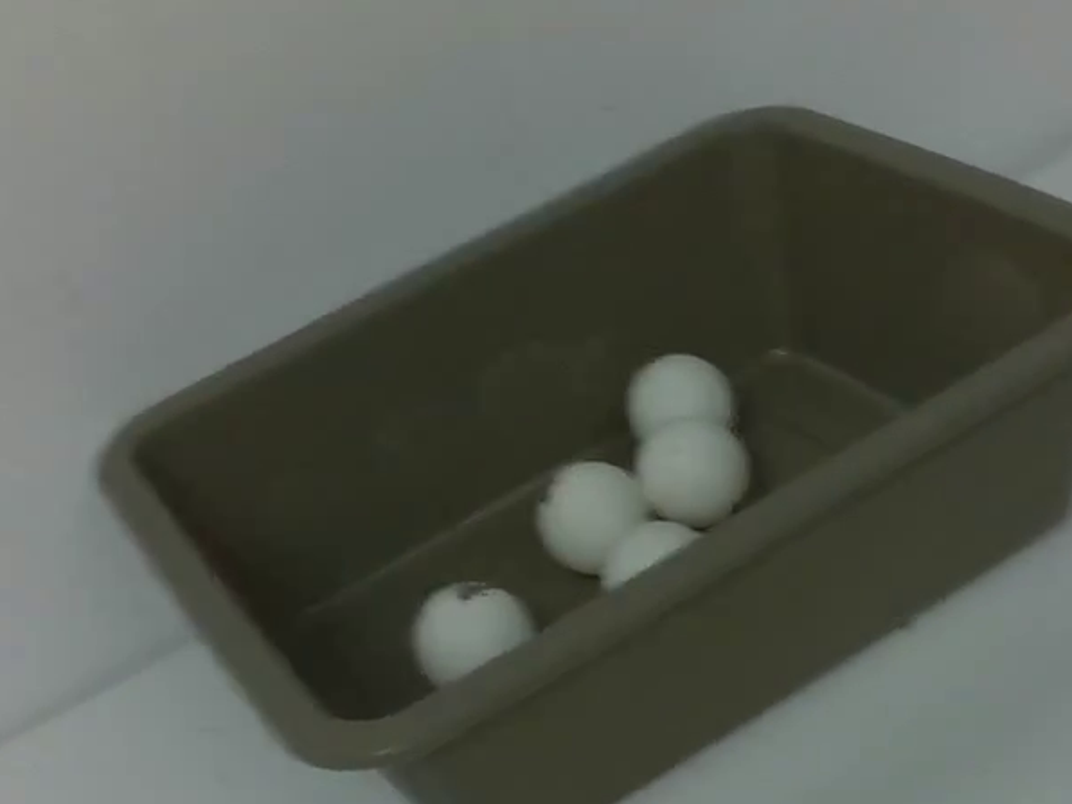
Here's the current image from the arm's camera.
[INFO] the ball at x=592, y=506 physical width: 4.0 cm
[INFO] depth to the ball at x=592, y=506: 55.9 cm
